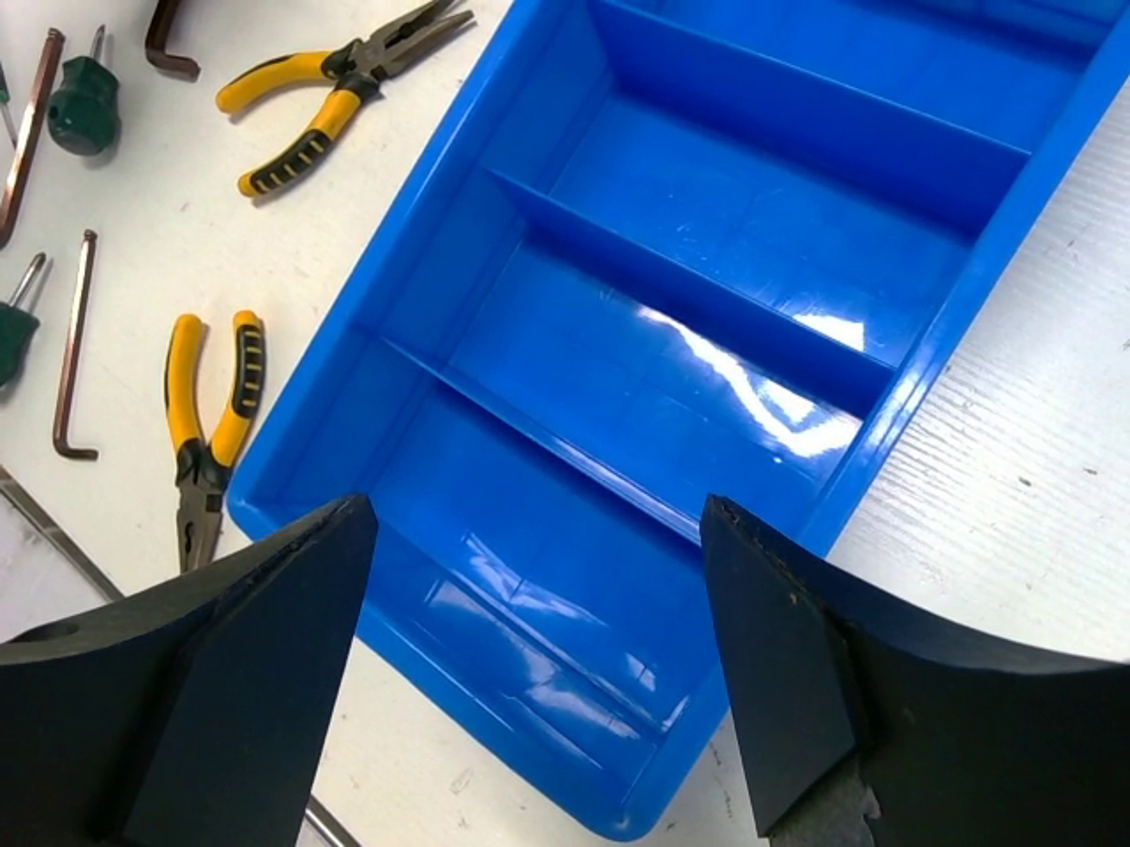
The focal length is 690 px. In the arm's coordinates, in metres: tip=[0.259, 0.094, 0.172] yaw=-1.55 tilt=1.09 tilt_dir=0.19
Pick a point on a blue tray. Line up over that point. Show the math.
Blue tray: at (542, 360)
Where the gripper would land: (660, 534)
Offset right in the picture ≈ -0.052 m
Offset up in the picture ≈ 0.079 m
Picture right, in the arm's axes = (cos(yaw), sin(yaw)) = (cos(-1.55), sin(-1.55)) = (0.021, -1.000)
Picture up, in the arm's axes = (-sin(yaw), cos(yaw)) = (1.000, 0.021)
Move = offset right · picture right + offset up · picture up = -0.052 · (0.021, -1.000) + 0.079 · (1.000, 0.021) = (0.078, 0.054) m
Target = tip + move = (0.259, 0.094) + (0.078, 0.054) = (0.337, 0.148) m
Distance to move = √(0.078² + 0.054²) = 0.095 m
Lined up before moving (within 0.02 m)? 0.095 ≥ 0.02, so no
